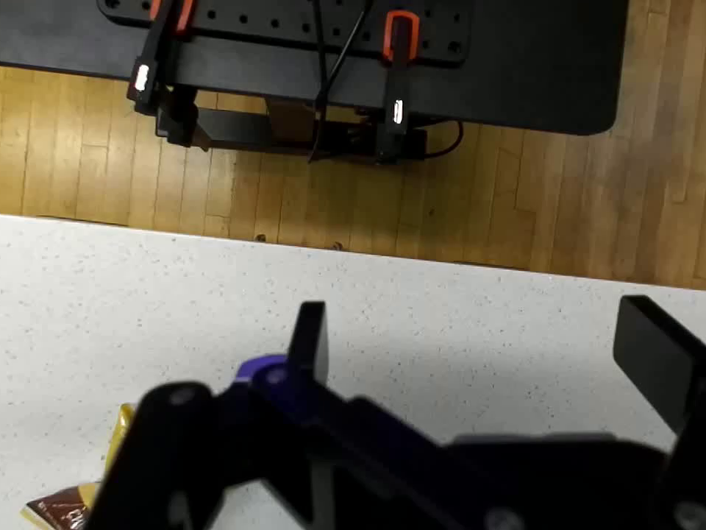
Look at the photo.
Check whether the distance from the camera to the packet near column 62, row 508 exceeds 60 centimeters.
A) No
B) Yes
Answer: A)
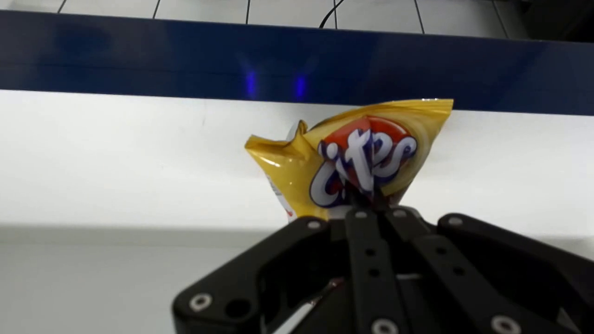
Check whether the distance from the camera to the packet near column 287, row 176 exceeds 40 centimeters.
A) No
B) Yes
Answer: A)
